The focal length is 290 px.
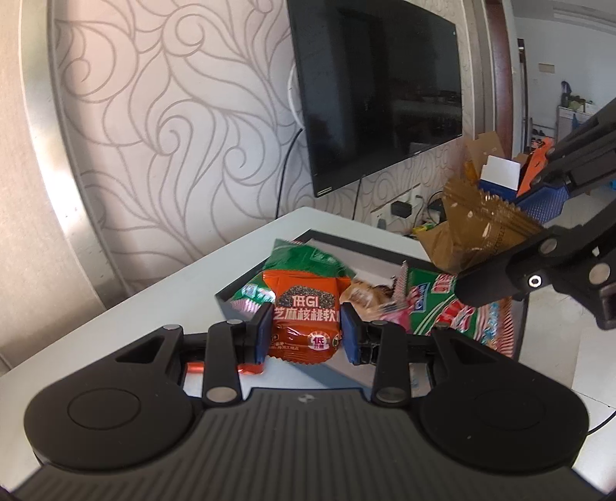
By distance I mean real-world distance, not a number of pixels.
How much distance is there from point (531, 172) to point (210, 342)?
1573 mm

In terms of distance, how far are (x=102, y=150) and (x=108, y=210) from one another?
0.118 metres

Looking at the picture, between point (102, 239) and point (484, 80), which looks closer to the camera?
point (102, 239)

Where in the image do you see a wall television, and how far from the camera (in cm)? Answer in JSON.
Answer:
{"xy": [377, 84], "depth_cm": 73.5}

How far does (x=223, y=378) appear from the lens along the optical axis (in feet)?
0.218

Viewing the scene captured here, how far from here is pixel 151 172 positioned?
503 millimetres

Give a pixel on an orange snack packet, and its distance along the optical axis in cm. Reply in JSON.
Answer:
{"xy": [304, 311], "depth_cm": 12.9}

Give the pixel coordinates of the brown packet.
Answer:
[477,235]

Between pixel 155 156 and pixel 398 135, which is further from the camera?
pixel 398 135

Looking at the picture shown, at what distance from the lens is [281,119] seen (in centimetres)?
66.6

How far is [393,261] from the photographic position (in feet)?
1.177

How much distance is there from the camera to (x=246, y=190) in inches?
26.35

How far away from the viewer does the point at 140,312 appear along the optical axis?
15.05 inches

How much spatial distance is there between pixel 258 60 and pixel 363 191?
56.0cm

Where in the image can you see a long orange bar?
(246, 369)

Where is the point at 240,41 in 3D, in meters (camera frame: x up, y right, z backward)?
(0.457, -0.155, -0.521)

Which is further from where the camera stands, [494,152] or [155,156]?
[494,152]

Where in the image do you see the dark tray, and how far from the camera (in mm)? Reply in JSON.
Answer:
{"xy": [349, 243], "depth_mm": 402}

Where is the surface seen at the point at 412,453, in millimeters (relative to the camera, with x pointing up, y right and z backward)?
(-40, 20, -43)

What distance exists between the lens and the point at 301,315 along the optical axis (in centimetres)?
12.8

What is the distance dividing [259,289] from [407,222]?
1072 millimetres

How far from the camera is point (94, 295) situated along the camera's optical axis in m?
0.431
